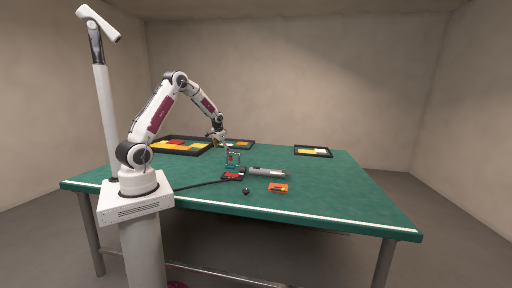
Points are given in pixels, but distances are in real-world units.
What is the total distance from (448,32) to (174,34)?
456.3cm

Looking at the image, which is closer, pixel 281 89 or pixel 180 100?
pixel 281 89

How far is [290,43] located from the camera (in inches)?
131.28

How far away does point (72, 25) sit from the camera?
100.34 inches

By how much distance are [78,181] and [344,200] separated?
1624 millimetres

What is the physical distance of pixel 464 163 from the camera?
2422 mm

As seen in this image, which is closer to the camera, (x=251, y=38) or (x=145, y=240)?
(x=145, y=240)

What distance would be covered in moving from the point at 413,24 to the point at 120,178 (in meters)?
4.210

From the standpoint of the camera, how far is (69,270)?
4.677 feet

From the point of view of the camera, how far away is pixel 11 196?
211.1 cm

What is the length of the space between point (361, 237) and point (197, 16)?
4098mm

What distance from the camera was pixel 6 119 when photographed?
202.7 cm

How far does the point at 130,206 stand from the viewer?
2.570 feet

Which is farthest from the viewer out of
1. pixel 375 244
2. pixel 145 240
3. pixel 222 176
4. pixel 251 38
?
pixel 251 38

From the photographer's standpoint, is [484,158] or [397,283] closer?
[397,283]

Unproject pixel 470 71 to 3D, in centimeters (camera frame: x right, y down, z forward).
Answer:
(276.0, -93.3, 244.4)

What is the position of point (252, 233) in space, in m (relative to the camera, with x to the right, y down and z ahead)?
(-0.034, 0.877, 1.862)

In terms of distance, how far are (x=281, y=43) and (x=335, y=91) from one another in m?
1.284

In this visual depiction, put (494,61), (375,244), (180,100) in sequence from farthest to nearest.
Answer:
(180,100) > (494,61) > (375,244)

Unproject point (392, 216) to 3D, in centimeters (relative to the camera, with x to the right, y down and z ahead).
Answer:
(68.4, 36.3, 95.2)

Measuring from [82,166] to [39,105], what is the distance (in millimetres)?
960

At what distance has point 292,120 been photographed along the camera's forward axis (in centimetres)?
366.6

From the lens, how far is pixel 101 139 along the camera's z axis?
306.9 cm
